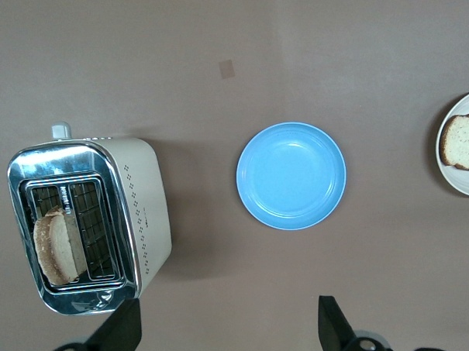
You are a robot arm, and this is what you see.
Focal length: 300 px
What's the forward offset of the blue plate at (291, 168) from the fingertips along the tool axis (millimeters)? ~400 millimeters
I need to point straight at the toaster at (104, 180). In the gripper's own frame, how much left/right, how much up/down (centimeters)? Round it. 18 centimeters to the left, then 5 centimeters up
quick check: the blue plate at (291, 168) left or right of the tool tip right
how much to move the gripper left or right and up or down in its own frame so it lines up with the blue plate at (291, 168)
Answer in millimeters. 86 millimeters to the right, then 66 millimeters up
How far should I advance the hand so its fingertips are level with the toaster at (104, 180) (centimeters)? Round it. ~23 centimeters
